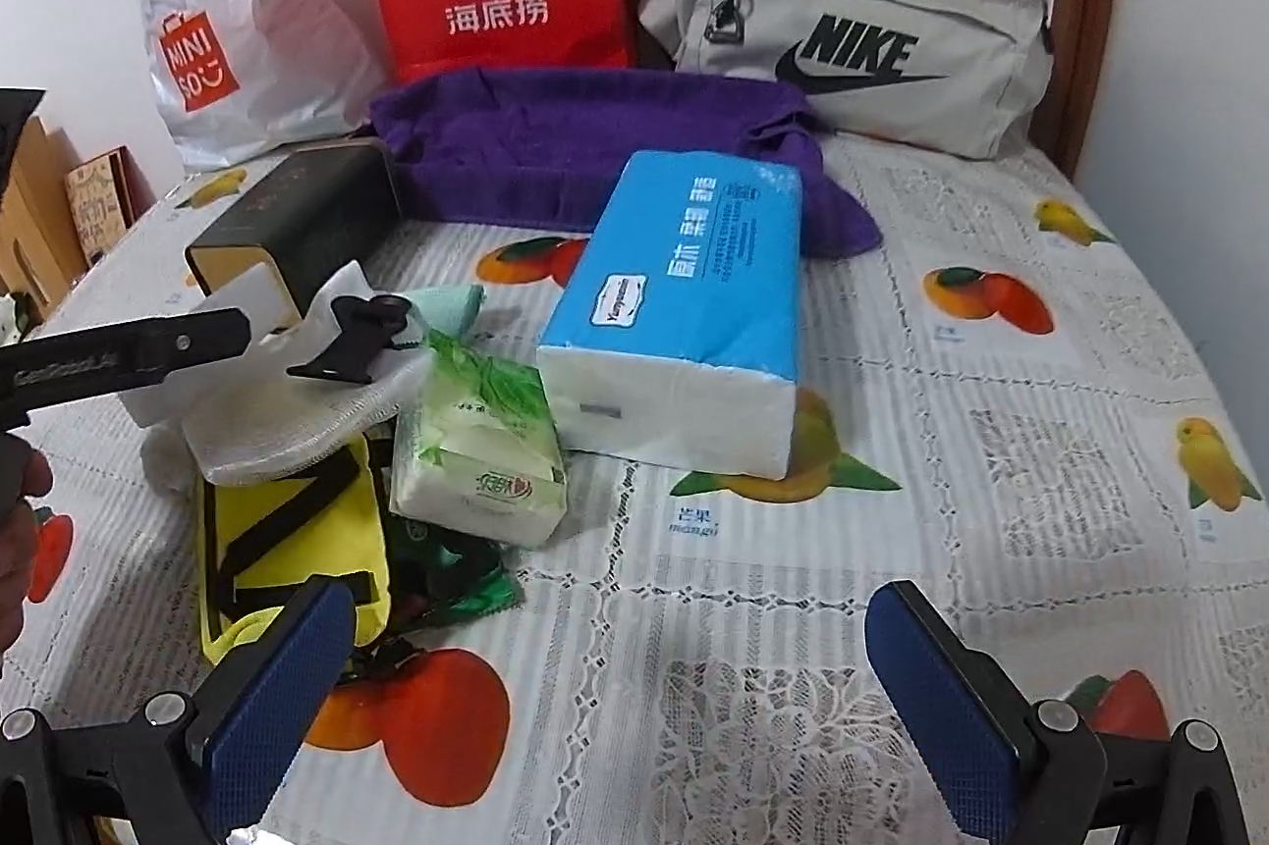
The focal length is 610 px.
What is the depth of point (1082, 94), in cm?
46.0
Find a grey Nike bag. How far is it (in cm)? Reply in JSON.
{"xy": [843, 36], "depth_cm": 38.2}
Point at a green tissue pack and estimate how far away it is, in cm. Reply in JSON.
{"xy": [479, 448], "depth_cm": 18.5}
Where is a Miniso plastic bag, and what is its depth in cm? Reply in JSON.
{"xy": [224, 26], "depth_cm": 36.6}
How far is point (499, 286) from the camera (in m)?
0.316
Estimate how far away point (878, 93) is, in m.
0.403
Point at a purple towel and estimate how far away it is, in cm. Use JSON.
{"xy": [578, 134], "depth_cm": 43.7}
